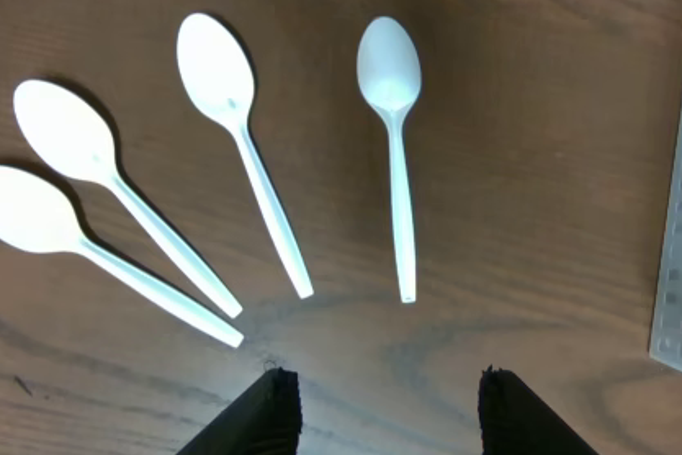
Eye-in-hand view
Someone who gets it right says the white plastic spoon at (64, 128) is on which side of the gripper in the camera view, right or left? Format: JSON
Answer:
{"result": "left"}
Suppose the planner mirrors the frame horizontally. Which side, right or left, holds the white handle at (156, 290)? Format: JSON
Answer:
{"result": "right"}
If the white handle at (156, 290) were pushed sideways toward the image's middle, would it go left or right? Format: JSON
Answer:
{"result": "right"}
